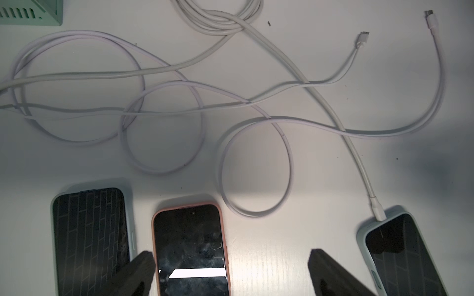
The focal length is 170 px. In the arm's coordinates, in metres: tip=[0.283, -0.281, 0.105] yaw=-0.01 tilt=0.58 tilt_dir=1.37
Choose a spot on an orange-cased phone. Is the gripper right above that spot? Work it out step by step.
Orange-cased phone: at (189, 246)
Going straight down, the gripper lands at: (223, 212)
Gap right in the image ≈ -0.035 m
Gap up in the image ≈ -0.030 m
Image right, in the arm's axes = (cos(yaw), sin(yaw)) = (cos(-0.01), sin(-0.01)) = (1.000, -0.010)
Image up, in the arm's axes = (-sin(yaw), cos(yaw)) = (0.010, 1.000)
Move = gap right * image right + gap up * image up = -0.035 * (1.000, -0.010) + (-0.030) * (0.010, 1.000) = (-0.035, -0.030) m
Goal = tip + move = (0.283, -0.281) + (-0.035, -0.030) = (0.248, -0.311) m
Length of the move = sqrt((-0.035)^2 + (-0.030)^2) = 0.046 m
Lined up (within 0.02 m)? 0.046 >= 0.02, so no
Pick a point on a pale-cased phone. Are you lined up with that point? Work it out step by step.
Pale-cased phone: at (89, 238)
Going straight down, the gripper lands at: (223, 212)
Gap right in the image ≈ -0.133 m
Gap up in the image ≈ -0.020 m
Image right, in the arm's axes = (cos(yaw), sin(yaw)) = (cos(-0.01), sin(-0.01)) = (1.000, -0.010)
Image up, in the arm's axes = (-sin(yaw), cos(yaw)) = (0.010, 1.000)
Move = gap right * image right + gap up * image up = -0.133 * (1.000, -0.010) + (-0.020) * (0.010, 1.000) = (-0.133, -0.019) m
Goal = tip + move = (0.283, -0.281) + (-0.133, -0.019) = (0.150, -0.300) m
Length of the move = sqrt((-0.133)^2 + (-0.019)^2) = 0.134 m
Lined up (within 0.02 m)? 0.134 >= 0.02, so no
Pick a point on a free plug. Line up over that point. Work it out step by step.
Free plug: at (362, 38)
Going straight down, the gripper lands at: (223, 212)
Gap right in the image ≈ 0.186 m
Gap up in the image ≈ 0.206 m
Image right, in the arm's axes = (cos(yaw), sin(yaw)) = (cos(-0.01), sin(-0.01)) = (1.000, -0.010)
Image up, in the arm's axes = (-sin(yaw), cos(yaw)) = (0.010, 1.000)
Move = gap right * image right + gap up * image up = 0.186 * (1.000, -0.010) + 0.206 * (0.010, 1.000) = (0.188, 0.204) m
Goal = tip + move = (0.283, -0.281) + (0.188, 0.204) = (0.471, -0.077) m
Length of the move = sqrt(0.188^2 + 0.204^2) = 0.277 m
Lined up before the move (within 0.02 m)? 0.277 >= 0.02, so no
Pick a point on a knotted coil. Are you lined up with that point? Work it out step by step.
Knotted coil: at (220, 20)
Going straight down, the gripper lands at: (223, 212)
Gap right in the image ≈ -0.003 m
Gap up in the image ≈ 0.213 m
Image right, in the arm's axes = (cos(yaw), sin(yaw)) = (cos(-0.01), sin(-0.01)) = (1.000, -0.010)
Image up, in the arm's axes = (-sin(yaw), cos(yaw)) = (0.010, 1.000)
Move = gap right * image right + gap up * image up = -0.003 * (1.000, -0.010) + 0.213 * (0.010, 1.000) = (-0.001, 0.213) m
Goal = tip + move = (0.283, -0.281) + (-0.001, 0.213) = (0.282, -0.068) m
Length of the move = sqrt((-0.001)^2 + 0.213^2) = 0.213 m
Lined up (within 0.02 m)? 0.213 >= 0.02, so no
